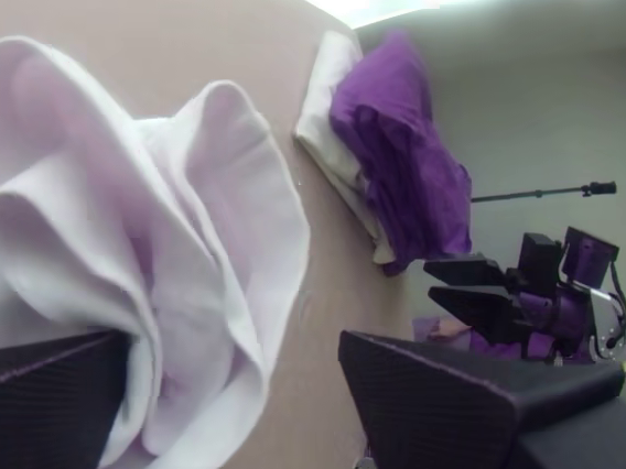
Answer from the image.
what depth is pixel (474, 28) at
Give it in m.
1.21 m
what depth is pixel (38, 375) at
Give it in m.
0.05 m
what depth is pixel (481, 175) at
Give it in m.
1.67 m
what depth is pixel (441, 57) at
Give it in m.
1.48 m
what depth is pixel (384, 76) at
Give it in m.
0.40 m
